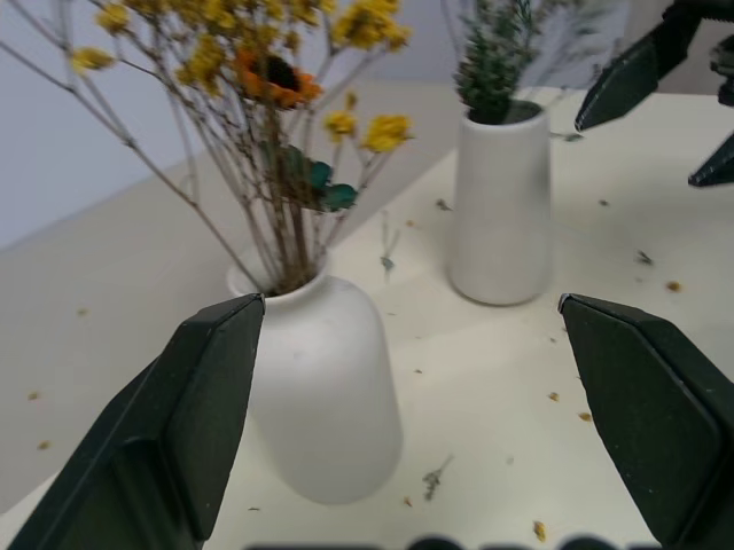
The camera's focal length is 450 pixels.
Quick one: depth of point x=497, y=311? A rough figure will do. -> Close to 0.34 m.
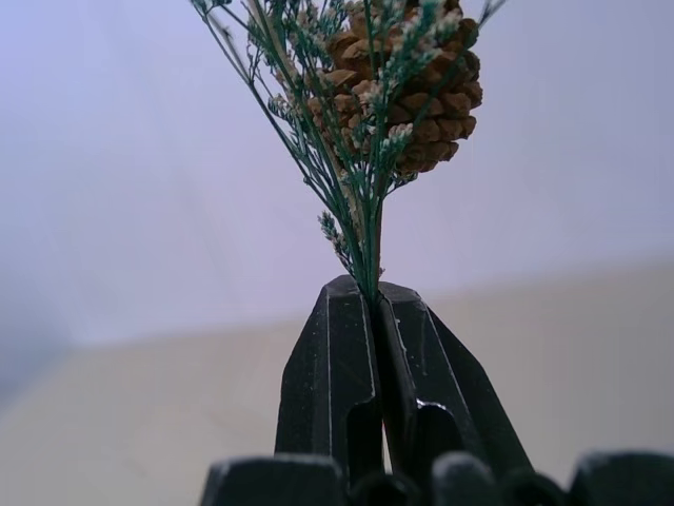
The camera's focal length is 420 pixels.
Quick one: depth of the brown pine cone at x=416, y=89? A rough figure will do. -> Close to 0.09 m.
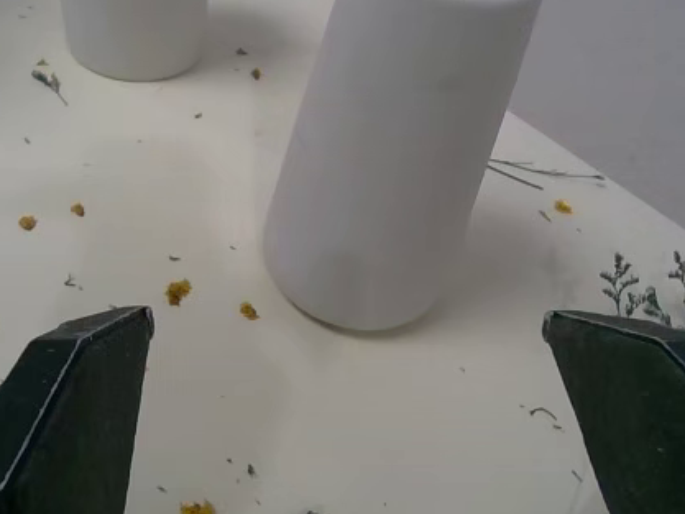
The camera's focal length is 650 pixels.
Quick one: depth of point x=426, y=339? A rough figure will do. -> Close to 0.27 m.
